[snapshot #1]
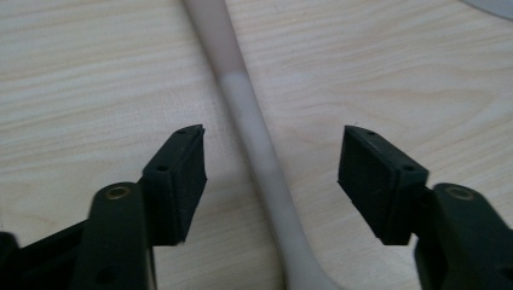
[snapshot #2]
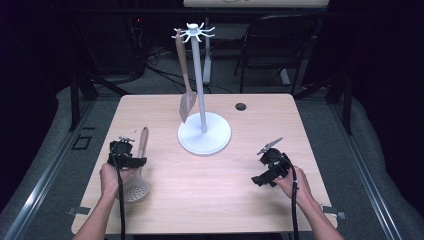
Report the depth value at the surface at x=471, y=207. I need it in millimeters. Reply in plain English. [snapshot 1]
Along the camera's viewing axis, the surface at x=471, y=207 is 65 millimetres out.

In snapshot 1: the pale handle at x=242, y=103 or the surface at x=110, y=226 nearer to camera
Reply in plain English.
Of the pale handle at x=242, y=103 and the surface at x=110, y=226, nearest the camera position is the surface at x=110, y=226.

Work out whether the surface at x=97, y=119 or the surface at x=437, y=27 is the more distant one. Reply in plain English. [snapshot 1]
Looking at the surface at x=97, y=119 and the surface at x=437, y=27, the one further back is the surface at x=437, y=27.

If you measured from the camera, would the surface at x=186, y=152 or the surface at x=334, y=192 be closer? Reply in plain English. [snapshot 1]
The nearer to the camera, of the surface at x=186, y=152 and the surface at x=334, y=192, is the surface at x=186, y=152.

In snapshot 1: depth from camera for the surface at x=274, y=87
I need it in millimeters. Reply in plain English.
The distance from the camera to the surface at x=274, y=87 is 144 millimetres.

